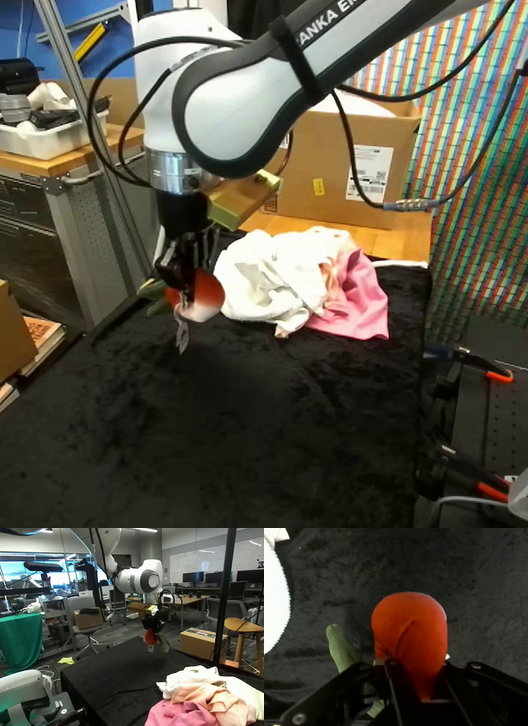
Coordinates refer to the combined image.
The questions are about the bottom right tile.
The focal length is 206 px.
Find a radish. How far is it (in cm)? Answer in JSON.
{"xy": [410, 627], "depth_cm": 12.7}
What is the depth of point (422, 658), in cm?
12.2
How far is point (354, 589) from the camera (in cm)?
30.6
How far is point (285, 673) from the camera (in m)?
0.345
